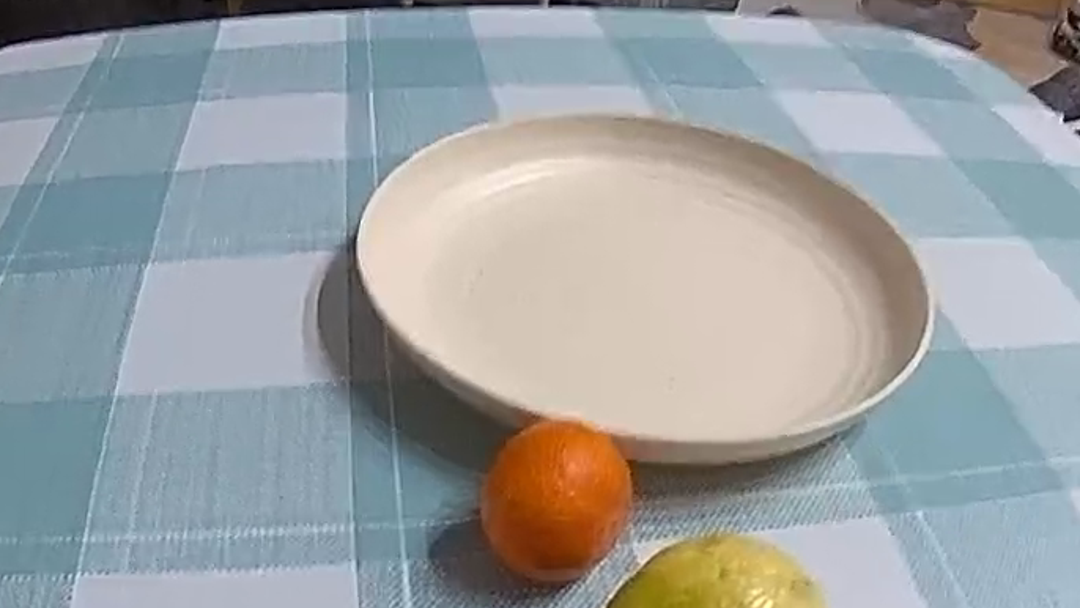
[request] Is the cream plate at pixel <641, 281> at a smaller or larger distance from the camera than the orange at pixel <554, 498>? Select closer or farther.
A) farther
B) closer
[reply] A) farther
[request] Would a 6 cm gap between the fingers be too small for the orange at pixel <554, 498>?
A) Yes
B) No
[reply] B) No
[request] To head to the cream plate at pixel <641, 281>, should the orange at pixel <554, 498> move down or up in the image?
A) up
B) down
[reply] A) up
